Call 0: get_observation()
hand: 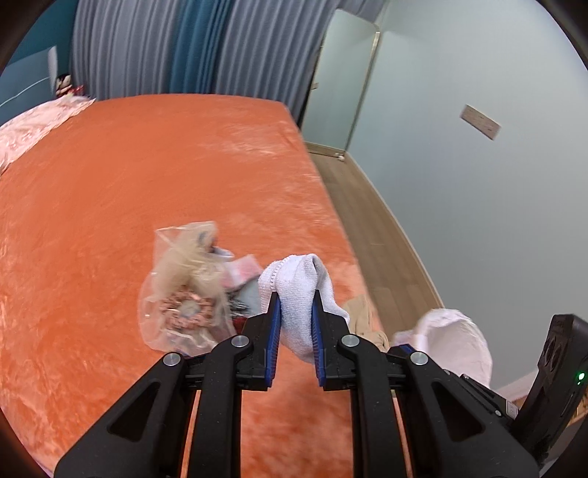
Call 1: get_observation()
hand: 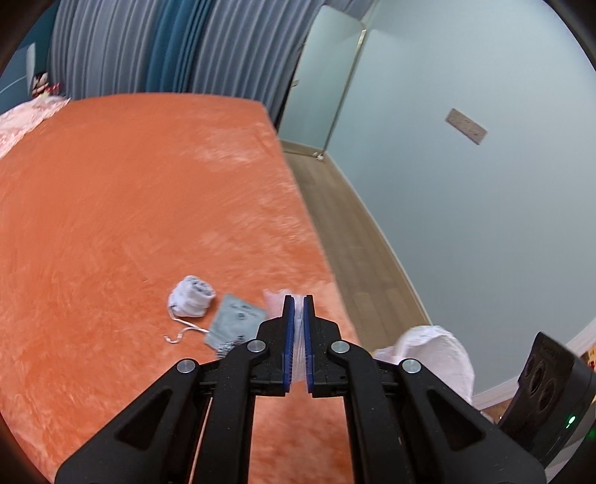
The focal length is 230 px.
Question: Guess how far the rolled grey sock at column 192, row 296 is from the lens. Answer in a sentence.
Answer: Relative to the camera, the rolled grey sock at column 192, row 296 sits at a depth of 29.1 centimeters.

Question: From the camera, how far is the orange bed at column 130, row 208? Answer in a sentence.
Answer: The camera depth at the orange bed at column 130, row 208 is 40.1 centimeters.

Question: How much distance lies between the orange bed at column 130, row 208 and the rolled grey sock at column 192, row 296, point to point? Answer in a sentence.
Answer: The distance of the orange bed at column 130, row 208 from the rolled grey sock at column 192, row 296 is about 28.6 centimeters.

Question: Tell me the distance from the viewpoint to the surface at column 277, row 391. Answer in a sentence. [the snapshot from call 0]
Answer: The distance from the camera to the surface at column 277, row 391 is 24.8 centimeters.

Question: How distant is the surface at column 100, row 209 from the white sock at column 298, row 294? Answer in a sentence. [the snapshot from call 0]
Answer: The distance separating the white sock at column 298, row 294 and the surface at column 100, row 209 is roughly 51.1 centimeters.

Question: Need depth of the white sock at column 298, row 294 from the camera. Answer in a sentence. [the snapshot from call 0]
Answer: The camera is separated from the white sock at column 298, row 294 by 12.8 centimeters.

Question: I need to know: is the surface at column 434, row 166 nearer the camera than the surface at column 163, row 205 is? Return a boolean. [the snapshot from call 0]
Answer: False

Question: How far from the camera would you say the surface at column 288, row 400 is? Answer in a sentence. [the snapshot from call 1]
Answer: From the lens, the surface at column 288, row 400 is about 26.7 centimeters away.

